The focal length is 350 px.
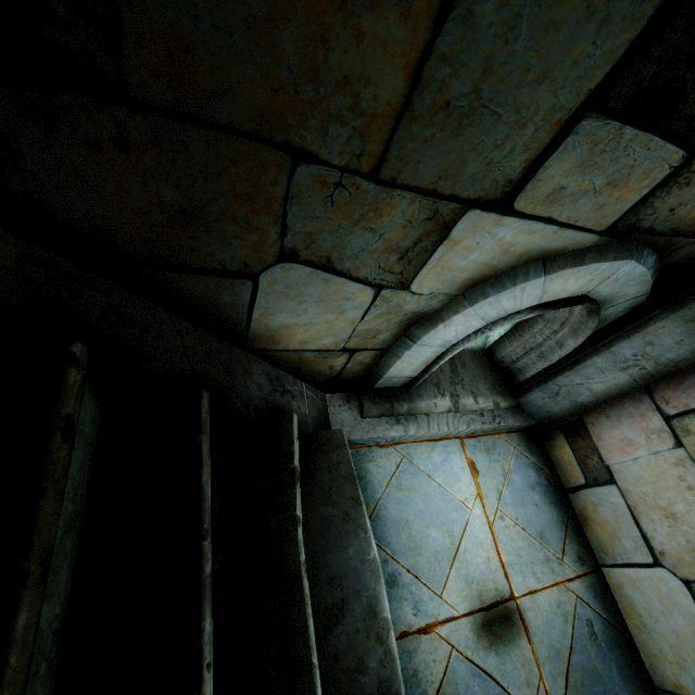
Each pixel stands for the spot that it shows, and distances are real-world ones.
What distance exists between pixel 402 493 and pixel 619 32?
1.95 meters

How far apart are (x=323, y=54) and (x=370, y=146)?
21 cm

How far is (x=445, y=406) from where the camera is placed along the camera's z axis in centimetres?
216

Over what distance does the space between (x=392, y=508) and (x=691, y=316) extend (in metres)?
1.69

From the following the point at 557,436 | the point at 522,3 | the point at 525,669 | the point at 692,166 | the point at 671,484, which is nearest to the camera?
the point at 522,3

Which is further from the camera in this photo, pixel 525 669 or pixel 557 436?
pixel 557 436

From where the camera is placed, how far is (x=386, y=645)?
1.35 m

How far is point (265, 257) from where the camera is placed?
1.08 m

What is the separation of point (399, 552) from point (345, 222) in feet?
5.42

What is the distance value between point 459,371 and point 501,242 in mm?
1270

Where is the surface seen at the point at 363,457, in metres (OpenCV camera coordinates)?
(0.09, 0.63, 2.00)

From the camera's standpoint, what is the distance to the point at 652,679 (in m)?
1.89

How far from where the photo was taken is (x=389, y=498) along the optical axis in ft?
6.33

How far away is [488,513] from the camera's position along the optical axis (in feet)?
6.83

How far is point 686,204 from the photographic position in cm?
122

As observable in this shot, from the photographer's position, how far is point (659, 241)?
1383 mm

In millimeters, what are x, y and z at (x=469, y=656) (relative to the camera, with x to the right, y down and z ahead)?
(585, 1479, 1663)

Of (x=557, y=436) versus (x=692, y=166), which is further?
(x=557, y=436)

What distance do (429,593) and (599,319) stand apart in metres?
1.65

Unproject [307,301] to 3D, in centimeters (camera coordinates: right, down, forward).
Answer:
(-15, -17, 131)

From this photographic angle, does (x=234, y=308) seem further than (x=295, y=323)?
No

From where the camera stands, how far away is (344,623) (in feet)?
4.42

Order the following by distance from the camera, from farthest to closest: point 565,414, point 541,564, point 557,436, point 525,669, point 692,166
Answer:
1. point 557,436
2. point 565,414
3. point 541,564
4. point 525,669
5. point 692,166
